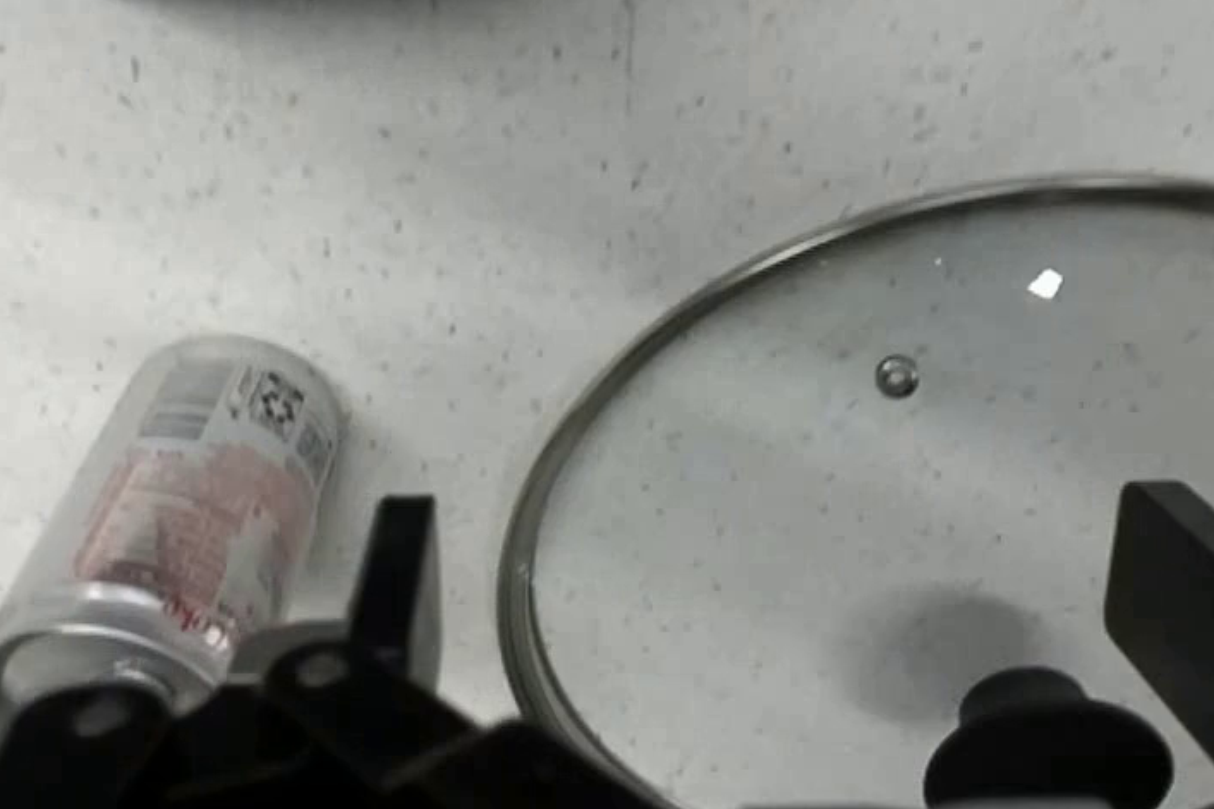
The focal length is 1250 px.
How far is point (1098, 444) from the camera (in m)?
0.327
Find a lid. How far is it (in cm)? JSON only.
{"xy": [814, 517], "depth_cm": 34.7}
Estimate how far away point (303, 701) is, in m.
0.108
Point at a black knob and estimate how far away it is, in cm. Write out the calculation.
Position in the image: (1044, 744)
Endpoints: (951, 735), (1167, 746)
Span in the image = sqrt((1167 - 951)^2 + (746 - 735)^2) = 216 px
Real span: about 4.9 cm
Distance from the camera = focal length * real span / span in the image = 1250 * 4.9 / 216 = 28.4 cm
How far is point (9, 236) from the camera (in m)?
0.309
